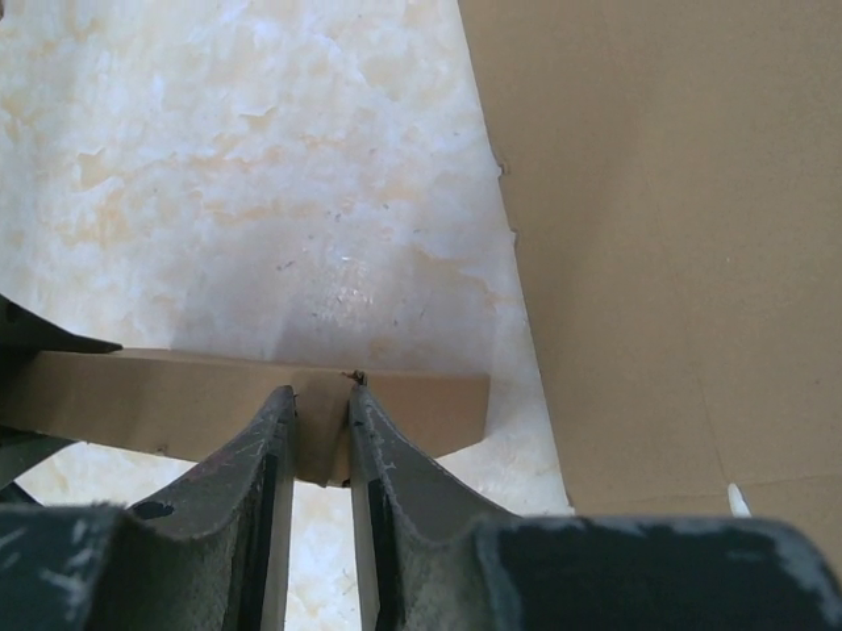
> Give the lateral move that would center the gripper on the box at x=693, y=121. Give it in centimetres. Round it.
15 cm to the right
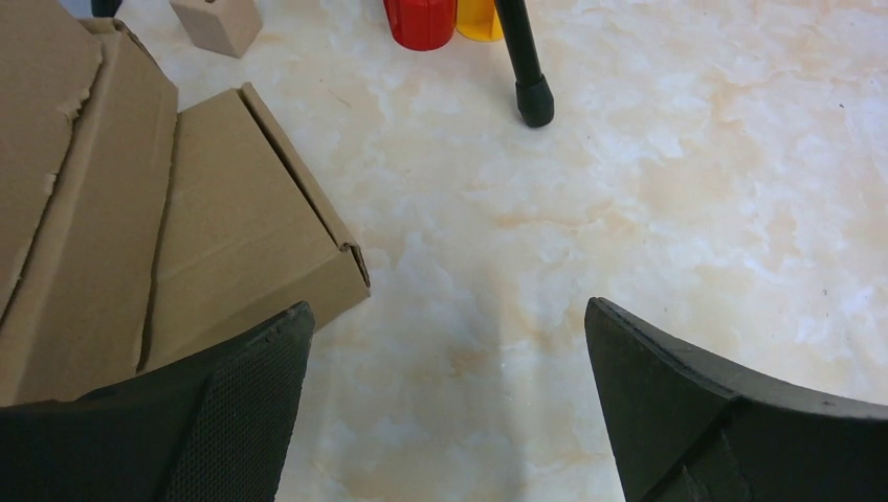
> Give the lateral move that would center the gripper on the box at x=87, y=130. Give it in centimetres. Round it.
12 cm to the left
